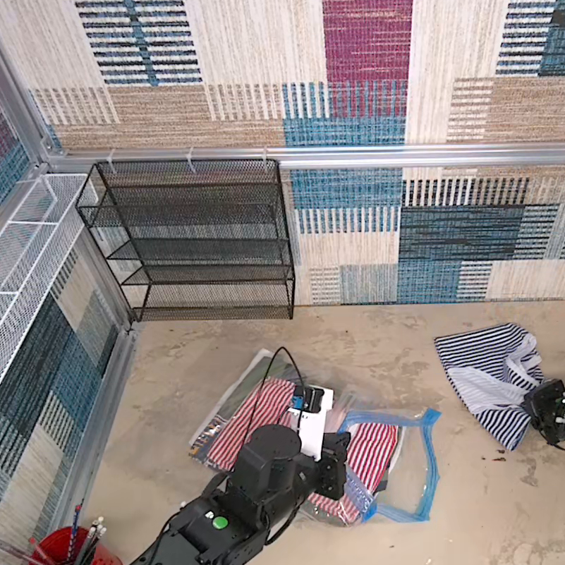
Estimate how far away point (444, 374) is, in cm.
111.1
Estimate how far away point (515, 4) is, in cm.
78.6
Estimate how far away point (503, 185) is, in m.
1.040
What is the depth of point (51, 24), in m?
0.796
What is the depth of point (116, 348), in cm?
122.5
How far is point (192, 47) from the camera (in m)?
0.822
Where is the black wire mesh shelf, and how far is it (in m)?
(173, 233), 1.102 m
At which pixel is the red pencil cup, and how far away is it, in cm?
(71, 563), 80.1 cm
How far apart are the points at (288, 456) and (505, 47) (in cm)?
71.3
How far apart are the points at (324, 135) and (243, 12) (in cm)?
22.4
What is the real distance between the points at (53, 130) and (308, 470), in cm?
75.4
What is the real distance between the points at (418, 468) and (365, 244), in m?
0.493
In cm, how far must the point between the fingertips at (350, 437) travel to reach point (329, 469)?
10.5
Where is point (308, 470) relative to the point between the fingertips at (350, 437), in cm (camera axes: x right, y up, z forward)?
-4.9, -2.5, -11.1
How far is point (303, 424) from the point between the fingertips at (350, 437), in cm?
12.9
